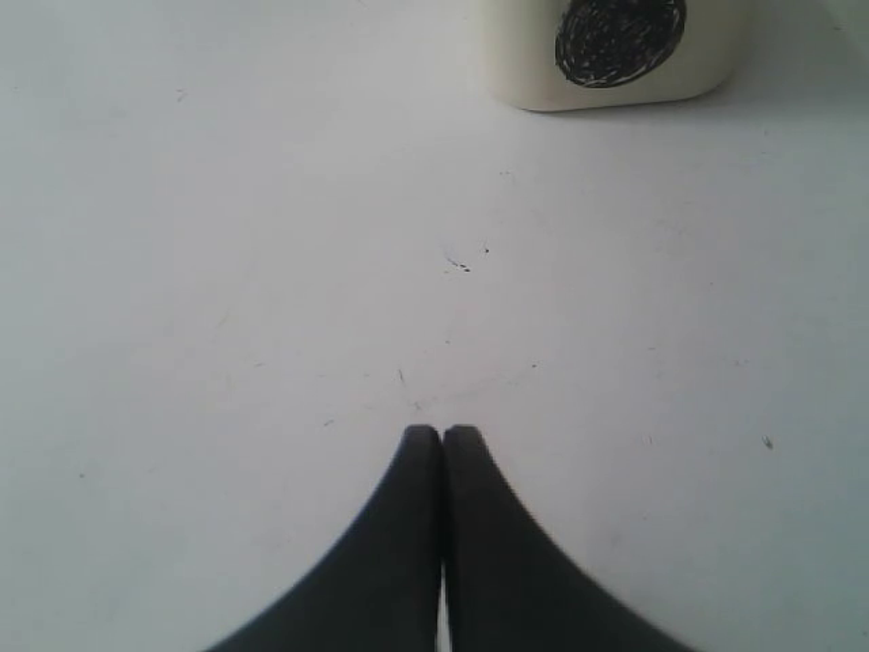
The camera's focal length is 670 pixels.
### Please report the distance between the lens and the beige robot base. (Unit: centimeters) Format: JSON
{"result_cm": 37.3}

